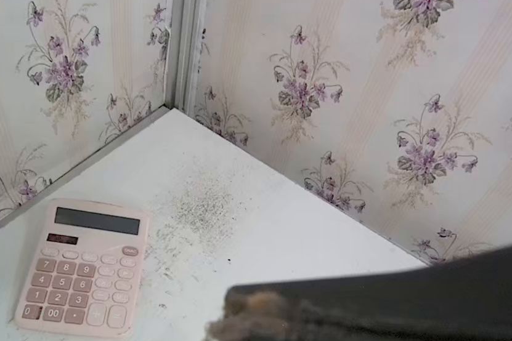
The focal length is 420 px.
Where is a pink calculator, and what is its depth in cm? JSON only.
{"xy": [78, 297], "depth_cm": 45.1}
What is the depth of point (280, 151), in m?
0.730
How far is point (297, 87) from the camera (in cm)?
64.7
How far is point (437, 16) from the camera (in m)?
0.504
